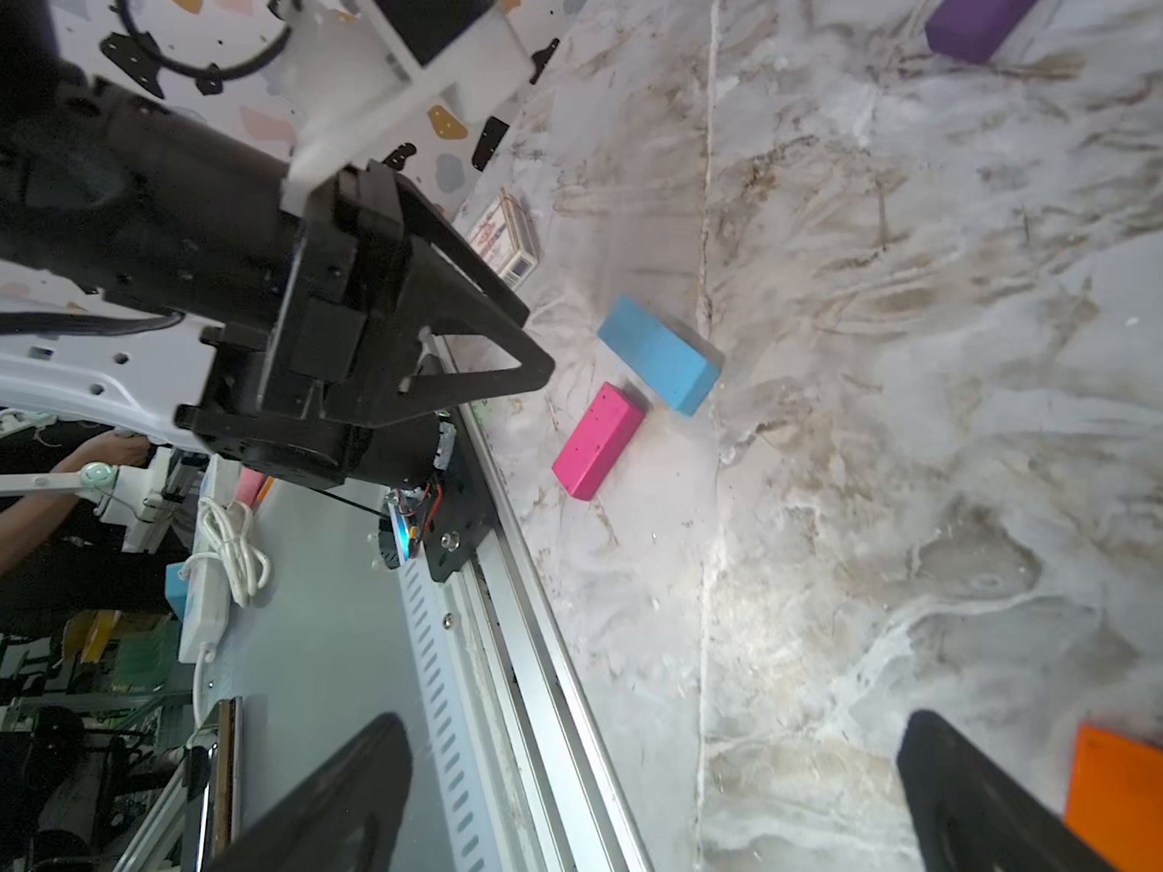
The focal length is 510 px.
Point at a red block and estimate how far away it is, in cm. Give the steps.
Location: (610, 423)
Edge pixels: (566, 489), (626, 397)
Size in the image = sqrt((626 - 566)^2 + (489 - 397)^2) = 110 px
Real size: about 6.0 cm
Depth = focal length * real size / size in the image = 510 * 6.0 / 110 = 27.8 cm
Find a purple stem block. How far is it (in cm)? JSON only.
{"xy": [963, 39], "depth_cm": 21.4}
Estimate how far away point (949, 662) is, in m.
0.173
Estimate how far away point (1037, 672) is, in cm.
15.8
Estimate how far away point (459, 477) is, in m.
0.373
